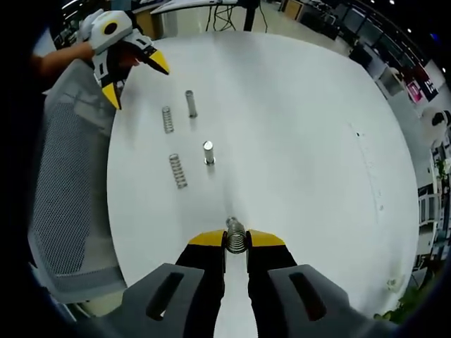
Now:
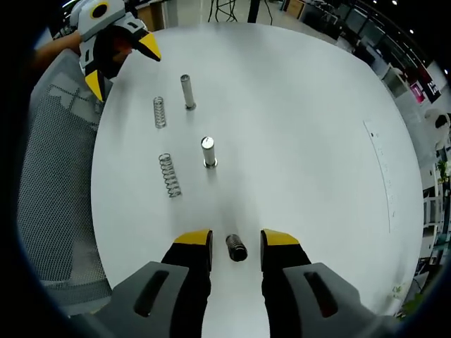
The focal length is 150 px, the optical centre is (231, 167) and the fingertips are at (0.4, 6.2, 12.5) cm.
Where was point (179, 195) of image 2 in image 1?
[186, 186]
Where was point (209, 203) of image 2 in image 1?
[209, 194]
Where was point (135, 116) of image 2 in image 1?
[146, 123]
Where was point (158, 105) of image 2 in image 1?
[165, 113]
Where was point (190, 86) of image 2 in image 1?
[193, 100]
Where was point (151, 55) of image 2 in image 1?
[160, 69]
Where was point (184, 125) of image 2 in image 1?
[189, 131]
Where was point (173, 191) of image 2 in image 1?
[181, 183]
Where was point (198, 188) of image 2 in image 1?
[200, 181]
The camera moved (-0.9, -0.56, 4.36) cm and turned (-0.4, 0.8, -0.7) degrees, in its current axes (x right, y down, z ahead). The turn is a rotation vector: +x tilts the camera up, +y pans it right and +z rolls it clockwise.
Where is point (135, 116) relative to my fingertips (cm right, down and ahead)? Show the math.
In image 1: (146, 123)
Lens distortion: too large to triangulate
Estimated depth ≈ 19.5 cm
Right of the camera ≈ -15.4 cm
Down from the camera ≈ -8.2 cm
Offset = (right, down, depth) − fingertips = (-15.4, -8.2, 19.5) − (0.4, 6.2, 12.5) = (-15.8, -14.4, 7.0) cm
Between the fingers? no
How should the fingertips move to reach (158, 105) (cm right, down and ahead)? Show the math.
In image 1: (165, 113)
Lens distortion: too large to triangulate
Estimated depth ≈ 20.3 cm
Right of the camera ≈ -11.6 cm
Down from the camera ≈ -9.9 cm
Offset = (right, down, depth) − fingertips = (-11.6, -9.9, 20.3) − (0.4, 6.2, 12.5) = (-12.0, -16.1, 7.8) cm
Between the fingers? no
